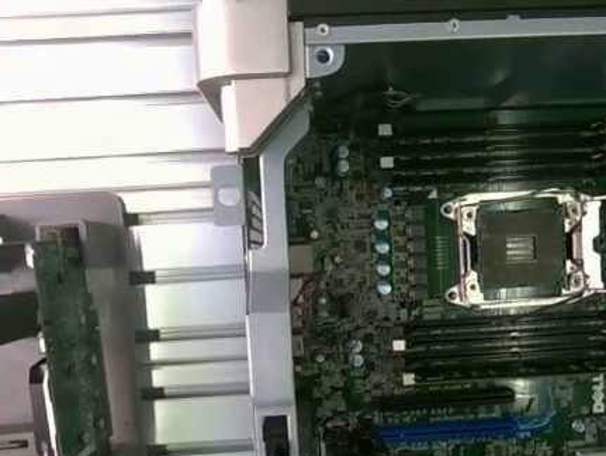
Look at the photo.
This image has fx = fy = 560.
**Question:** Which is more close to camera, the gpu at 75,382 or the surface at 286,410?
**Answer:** The surface at 286,410.

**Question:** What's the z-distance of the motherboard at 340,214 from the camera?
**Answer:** Approx. 0.358m.

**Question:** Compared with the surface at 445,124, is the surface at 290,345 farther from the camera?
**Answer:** No.

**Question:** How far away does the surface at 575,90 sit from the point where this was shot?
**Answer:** Approx. 0.328m.

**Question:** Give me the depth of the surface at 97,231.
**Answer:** Approx. 0.353m.

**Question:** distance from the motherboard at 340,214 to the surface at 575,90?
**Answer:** Approx. 0.158m.

